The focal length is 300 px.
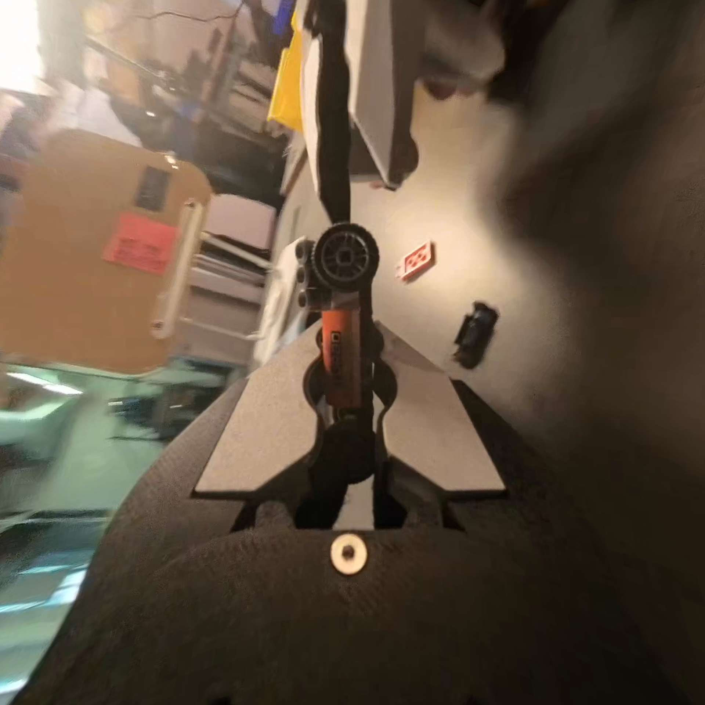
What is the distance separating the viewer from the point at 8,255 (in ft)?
1.338

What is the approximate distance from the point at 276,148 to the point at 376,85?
3.138m

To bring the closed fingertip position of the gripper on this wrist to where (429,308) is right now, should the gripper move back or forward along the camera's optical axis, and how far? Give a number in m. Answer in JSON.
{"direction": "forward", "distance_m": 0.026}

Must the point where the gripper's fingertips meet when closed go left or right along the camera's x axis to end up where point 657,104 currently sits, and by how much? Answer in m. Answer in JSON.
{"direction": "right", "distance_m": 0.104}

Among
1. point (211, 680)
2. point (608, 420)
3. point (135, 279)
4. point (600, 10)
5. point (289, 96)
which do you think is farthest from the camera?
point (135, 279)

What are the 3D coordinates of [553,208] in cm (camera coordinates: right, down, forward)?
(8.5, -6.1, 12.5)

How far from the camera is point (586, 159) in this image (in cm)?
11.8

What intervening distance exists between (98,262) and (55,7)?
0.618m

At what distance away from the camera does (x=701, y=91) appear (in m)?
0.092

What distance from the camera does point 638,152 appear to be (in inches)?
4.04

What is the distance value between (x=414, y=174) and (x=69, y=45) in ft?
3.013

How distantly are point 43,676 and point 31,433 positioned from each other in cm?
704.8

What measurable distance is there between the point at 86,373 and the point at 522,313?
602.7 centimetres

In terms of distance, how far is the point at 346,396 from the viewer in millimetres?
99

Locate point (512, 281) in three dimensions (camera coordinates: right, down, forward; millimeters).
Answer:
(72, -32, 134)

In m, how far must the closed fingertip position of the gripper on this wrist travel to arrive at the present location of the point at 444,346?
0.052

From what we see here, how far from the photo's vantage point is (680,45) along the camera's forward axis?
10.0 cm

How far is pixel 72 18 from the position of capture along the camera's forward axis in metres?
0.606

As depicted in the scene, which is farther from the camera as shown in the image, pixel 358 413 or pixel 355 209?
pixel 355 209

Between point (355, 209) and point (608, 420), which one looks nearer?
point (608, 420)

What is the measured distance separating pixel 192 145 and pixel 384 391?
2585 mm

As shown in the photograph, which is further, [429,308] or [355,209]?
[355,209]

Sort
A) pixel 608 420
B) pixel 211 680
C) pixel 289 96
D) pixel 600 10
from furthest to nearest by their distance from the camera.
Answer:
pixel 289 96 → pixel 600 10 → pixel 608 420 → pixel 211 680

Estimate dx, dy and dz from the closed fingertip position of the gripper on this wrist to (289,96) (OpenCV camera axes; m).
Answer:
(-0.064, -0.242, 0.145)

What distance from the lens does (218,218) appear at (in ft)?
13.545

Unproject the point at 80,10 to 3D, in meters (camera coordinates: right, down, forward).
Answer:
(-0.553, -0.696, 0.602)

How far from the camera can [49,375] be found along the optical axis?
14.116ft
